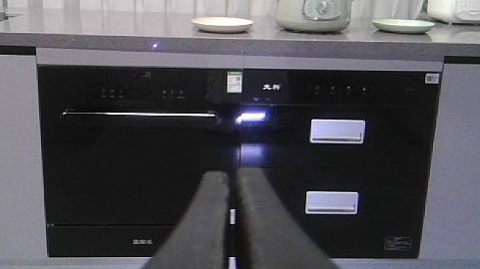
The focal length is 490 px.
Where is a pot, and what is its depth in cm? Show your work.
Position in the image: (304, 10)
Edges: (276, 9), (350, 11)
Size in pixels = √((350 − 276)² + (11 − 9)²) = 74 px
True size ≈ 22.6 cm
Depth = focal length × true size / size in pixels = 490 × 22.6 / 74 = 149.6 cm
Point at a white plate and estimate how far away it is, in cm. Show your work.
Position in the image: (209, 24)
Edges: (195, 24), (251, 24)
Size in pixels = 251 − 195 = 56 px
True size ≈ 17.2 cm
Depth = focal length × true size / size in pixels = 490 × 17.2 / 56 = 150.5 cm
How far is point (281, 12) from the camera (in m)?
1.548
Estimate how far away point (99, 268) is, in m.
1.555
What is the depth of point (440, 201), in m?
1.560
